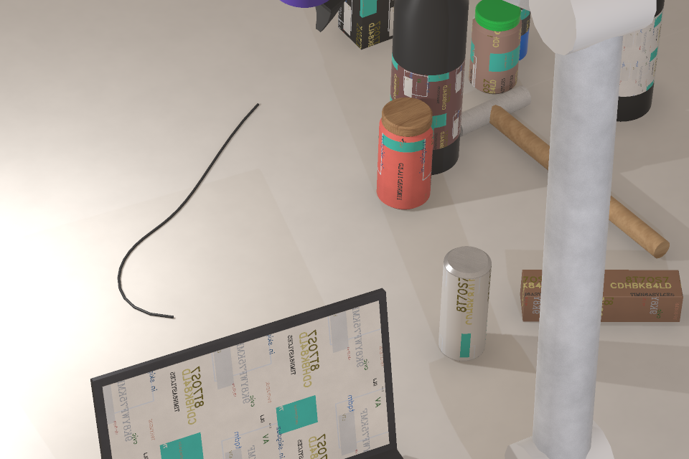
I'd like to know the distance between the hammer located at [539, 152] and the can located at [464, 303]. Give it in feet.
About 1.2 ft.
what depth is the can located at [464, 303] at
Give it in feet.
About 9.6 ft from the camera.
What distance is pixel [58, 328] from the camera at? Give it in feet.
Roughly 9.9 ft.
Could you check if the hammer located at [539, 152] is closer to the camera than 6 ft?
No.
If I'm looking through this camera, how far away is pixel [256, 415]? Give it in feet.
Approximately 9.1 ft.
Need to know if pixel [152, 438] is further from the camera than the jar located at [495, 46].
No.
